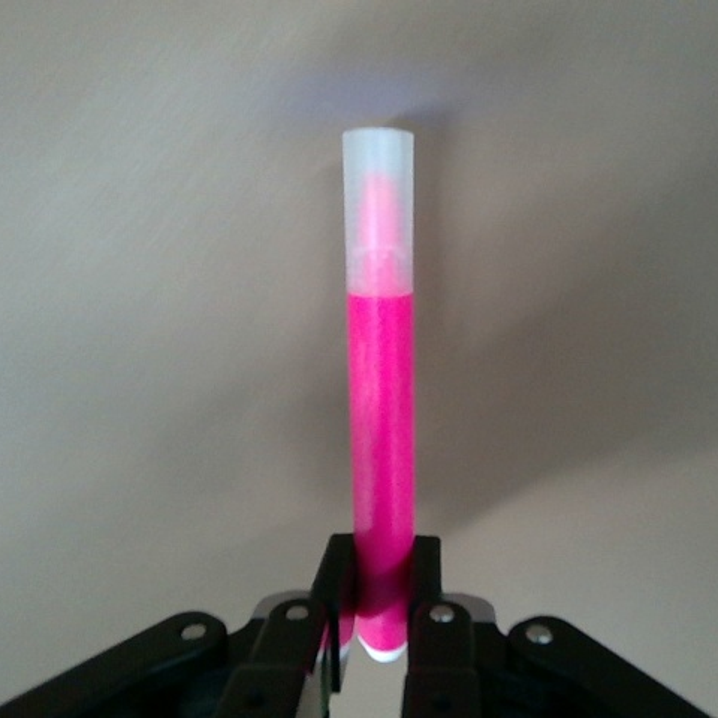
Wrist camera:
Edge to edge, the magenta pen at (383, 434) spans 1.5 cm.
